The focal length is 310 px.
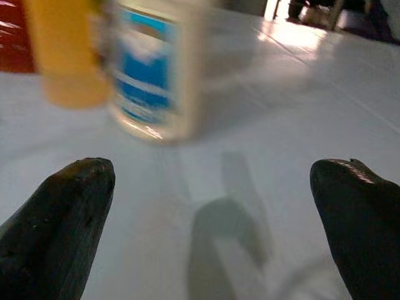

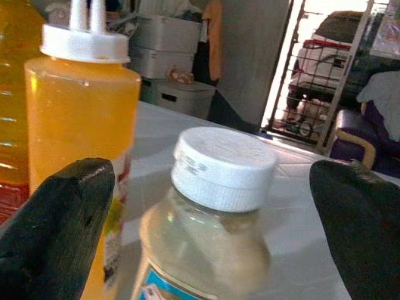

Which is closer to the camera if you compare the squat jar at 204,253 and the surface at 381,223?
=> The surface at 381,223
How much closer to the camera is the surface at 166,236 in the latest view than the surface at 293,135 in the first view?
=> 113 mm
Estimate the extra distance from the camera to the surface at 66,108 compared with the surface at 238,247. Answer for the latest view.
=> Approximately 21 mm
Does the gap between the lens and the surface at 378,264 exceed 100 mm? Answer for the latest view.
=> No
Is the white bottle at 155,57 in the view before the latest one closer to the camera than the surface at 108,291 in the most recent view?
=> Yes
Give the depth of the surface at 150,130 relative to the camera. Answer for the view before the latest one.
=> Approximately 180 mm
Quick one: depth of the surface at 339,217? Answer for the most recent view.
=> Approximately 83 mm
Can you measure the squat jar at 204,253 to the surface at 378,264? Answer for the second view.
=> Approximately 60 mm
